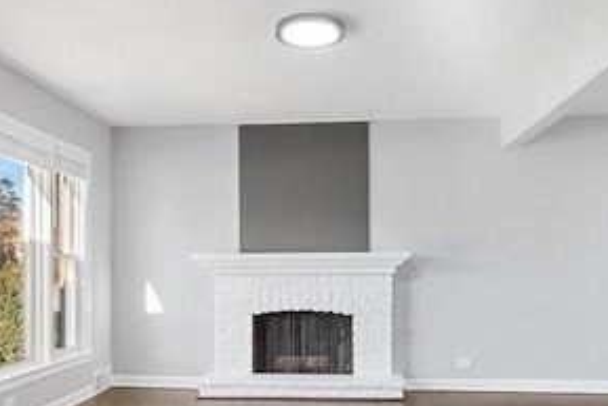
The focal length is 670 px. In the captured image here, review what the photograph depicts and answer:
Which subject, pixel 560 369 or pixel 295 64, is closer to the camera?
pixel 295 64

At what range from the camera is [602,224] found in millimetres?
6238

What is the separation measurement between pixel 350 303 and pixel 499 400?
158 centimetres

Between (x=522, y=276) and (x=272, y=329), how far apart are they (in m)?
2.44

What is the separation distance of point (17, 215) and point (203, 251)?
2.04 m

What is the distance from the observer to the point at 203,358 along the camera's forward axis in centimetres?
646

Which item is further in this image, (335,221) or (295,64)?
(335,221)

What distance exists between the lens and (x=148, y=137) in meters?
6.75

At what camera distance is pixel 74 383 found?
565 centimetres

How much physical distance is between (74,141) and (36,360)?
1904 mm

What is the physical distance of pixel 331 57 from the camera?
15.0 ft

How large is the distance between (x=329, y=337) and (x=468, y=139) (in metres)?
2.33

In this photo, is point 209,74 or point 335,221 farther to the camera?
point 335,221

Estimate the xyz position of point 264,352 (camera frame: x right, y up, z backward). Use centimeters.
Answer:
(-40, -148, -645)

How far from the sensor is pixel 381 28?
13.1 ft

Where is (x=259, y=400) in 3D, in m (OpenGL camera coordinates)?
(-0.40, -1.80, -5.91)

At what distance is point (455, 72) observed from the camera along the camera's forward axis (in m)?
4.95

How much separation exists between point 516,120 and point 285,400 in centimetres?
319

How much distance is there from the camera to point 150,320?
6553 millimetres

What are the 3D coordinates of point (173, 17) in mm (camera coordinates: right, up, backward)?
(-728, 1018, -3794)

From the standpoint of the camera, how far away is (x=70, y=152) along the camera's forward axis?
572 centimetres
